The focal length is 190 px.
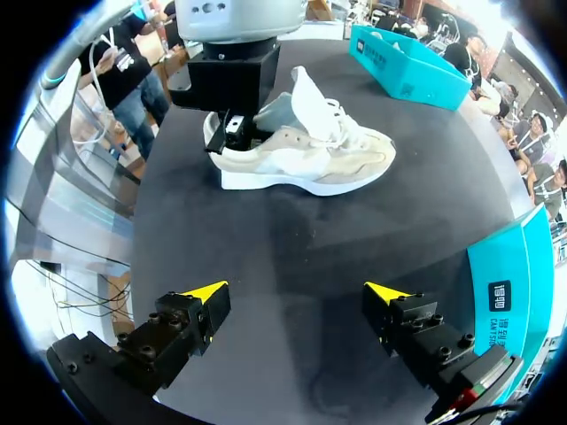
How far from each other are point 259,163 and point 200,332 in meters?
0.202

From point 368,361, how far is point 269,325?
6.11 inches

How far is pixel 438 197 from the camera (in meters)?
0.277

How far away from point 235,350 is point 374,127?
1.549ft

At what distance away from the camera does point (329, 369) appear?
194mm

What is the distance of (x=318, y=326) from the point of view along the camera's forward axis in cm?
21.9

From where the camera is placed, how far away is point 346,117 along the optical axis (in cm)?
22.4

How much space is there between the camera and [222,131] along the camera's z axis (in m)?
0.160

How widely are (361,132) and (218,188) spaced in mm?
244

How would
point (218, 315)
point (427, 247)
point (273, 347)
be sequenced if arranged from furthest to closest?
1. point (427, 247)
2. point (273, 347)
3. point (218, 315)

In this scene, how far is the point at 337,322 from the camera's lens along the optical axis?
0.219 metres

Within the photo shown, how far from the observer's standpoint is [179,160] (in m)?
0.324

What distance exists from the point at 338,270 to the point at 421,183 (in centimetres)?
22.6

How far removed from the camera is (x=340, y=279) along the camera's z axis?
24.0cm

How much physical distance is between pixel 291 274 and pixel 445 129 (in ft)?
1.745

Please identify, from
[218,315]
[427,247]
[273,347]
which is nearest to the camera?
[218,315]

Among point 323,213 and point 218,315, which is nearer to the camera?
point 218,315

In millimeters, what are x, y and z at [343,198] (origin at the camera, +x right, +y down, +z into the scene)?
(73, -29, 280)

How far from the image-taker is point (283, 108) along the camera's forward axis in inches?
8.87

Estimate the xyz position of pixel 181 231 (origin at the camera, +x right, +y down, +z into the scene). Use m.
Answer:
(-0.193, 0.023, 0.270)

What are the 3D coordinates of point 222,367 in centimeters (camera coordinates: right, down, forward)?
(-11.0, 22.5, 19.5)

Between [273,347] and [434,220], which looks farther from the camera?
[434,220]

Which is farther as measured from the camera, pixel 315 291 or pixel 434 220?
pixel 434 220
